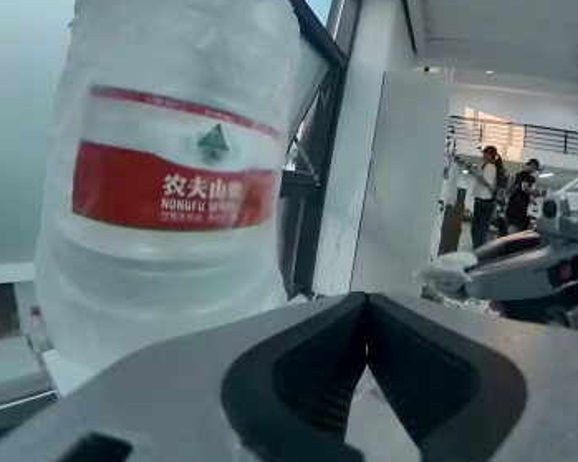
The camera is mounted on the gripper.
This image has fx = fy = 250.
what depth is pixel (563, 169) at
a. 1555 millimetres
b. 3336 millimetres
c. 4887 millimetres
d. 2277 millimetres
b
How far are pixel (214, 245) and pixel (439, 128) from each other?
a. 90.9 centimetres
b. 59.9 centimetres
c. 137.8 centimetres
c
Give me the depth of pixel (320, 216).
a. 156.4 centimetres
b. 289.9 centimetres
a
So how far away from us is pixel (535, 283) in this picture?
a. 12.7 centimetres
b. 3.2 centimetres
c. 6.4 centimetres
a
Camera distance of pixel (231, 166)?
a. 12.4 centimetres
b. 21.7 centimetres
b
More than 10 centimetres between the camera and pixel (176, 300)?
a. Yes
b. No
a
